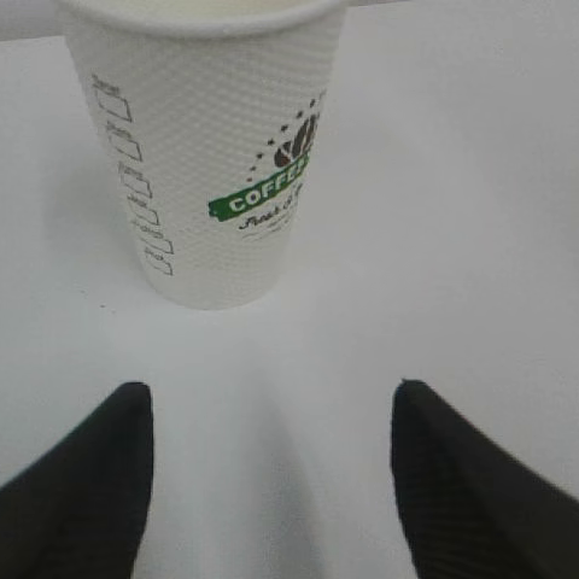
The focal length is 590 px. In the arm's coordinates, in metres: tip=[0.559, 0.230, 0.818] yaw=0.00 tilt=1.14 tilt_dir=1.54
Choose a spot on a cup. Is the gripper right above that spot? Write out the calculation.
Cup: pixel (205, 145)
Going straight down, the gripper lands at: (255, 547)
Offset right in the picture ≈ -0.018 m
Offset up in the picture ≈ 0.069 m
Picture right, in the arm's axes = (cos(yaw), sin(yaw)) = (cos(0.00), sin(0.00)) = (1.000, 0.000)
Picture up, in the arm's axes = (-sin(yaw), cos(yaw)) = (0.000, 1.000)
Move = offset right × picture right + offset up × picture up = -0.018 × (1.000, 0.000) + 0.069 × (0.000, 1.000) = (-0.018, 0.069) m
Target = tip + move = (0.559, 0.230) + (-0.018, 0.069) = (0.541, 0.299) m
Length of the move = √((-0.018)² + 0.069²) = 0.071 m
Lined up (within 0.02 m)? 0.071 ≥ 0.02, so no
